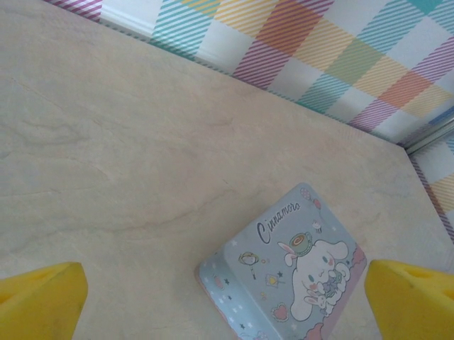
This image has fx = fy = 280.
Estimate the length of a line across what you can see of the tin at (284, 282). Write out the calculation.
Physical span ≈ 18.2 cm
Edge pixels: (231, 327), (347, 232)
Span in pixels = √((347 - 231)² + (327 - 232)²) = 150 px
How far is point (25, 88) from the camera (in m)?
0.33
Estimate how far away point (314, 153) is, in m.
0.56
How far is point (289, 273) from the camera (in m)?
0.28
